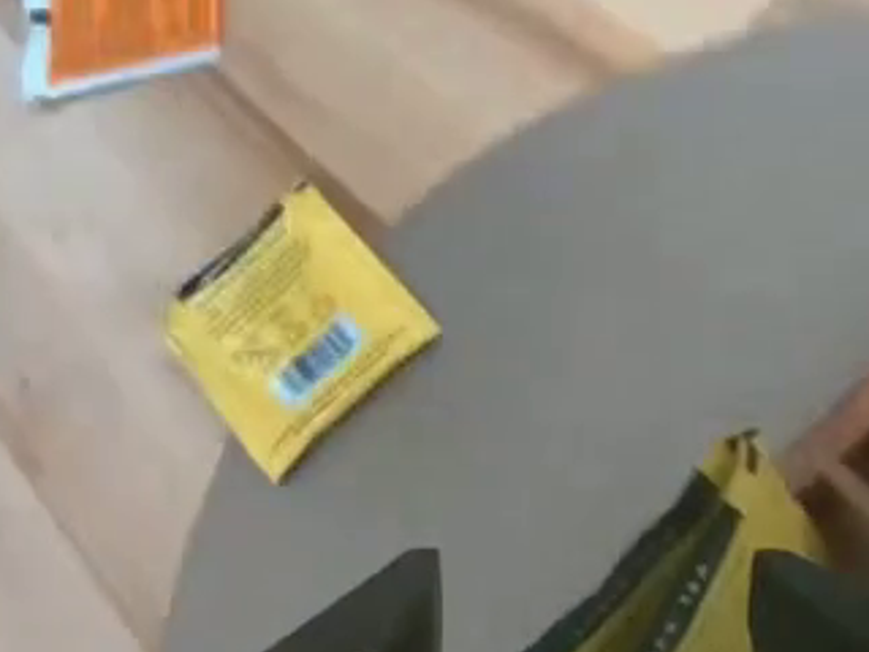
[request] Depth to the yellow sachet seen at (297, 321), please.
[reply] 259 mm
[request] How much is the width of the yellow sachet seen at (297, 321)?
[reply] 65 mm
